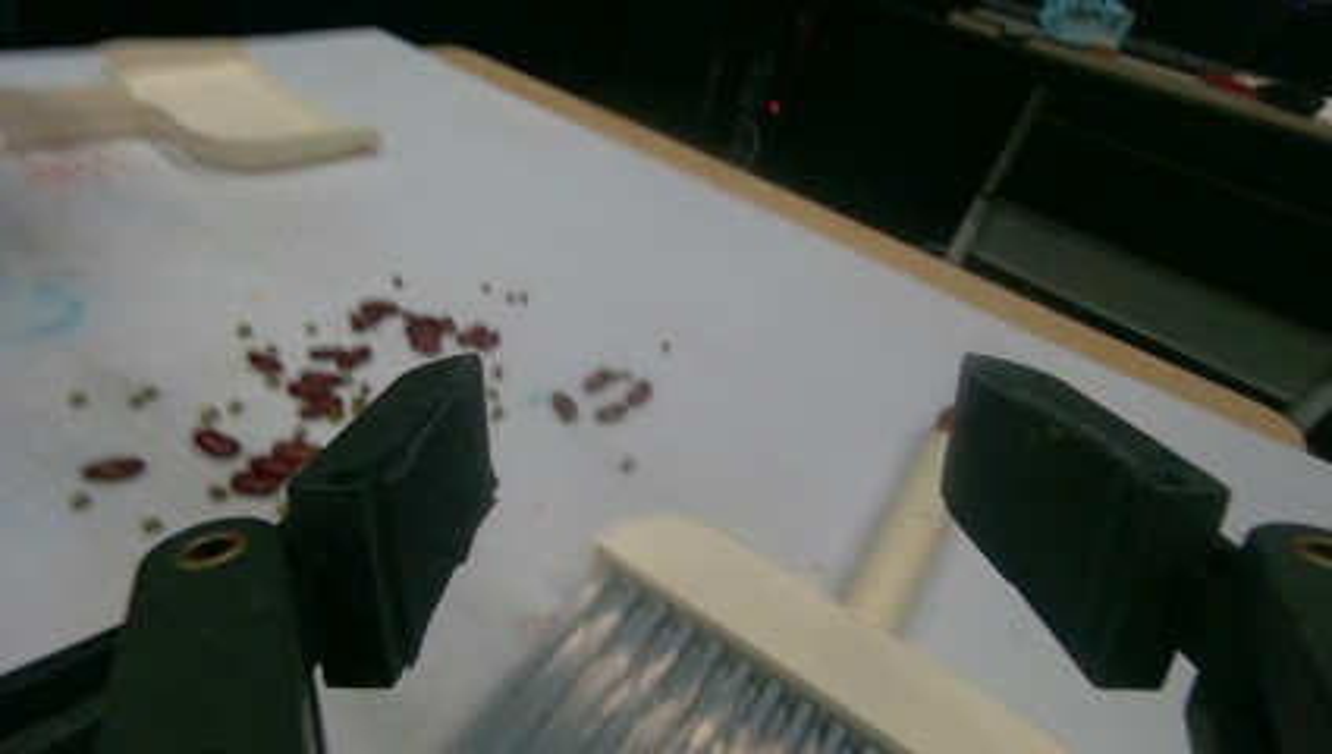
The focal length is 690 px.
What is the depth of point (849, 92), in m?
1.777
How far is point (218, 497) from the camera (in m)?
0.214
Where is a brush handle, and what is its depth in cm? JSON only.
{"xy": [881, 592], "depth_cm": 24.3}
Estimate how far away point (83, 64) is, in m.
0.427
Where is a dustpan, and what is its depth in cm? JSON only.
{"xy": [186, 92], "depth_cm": 43.3}
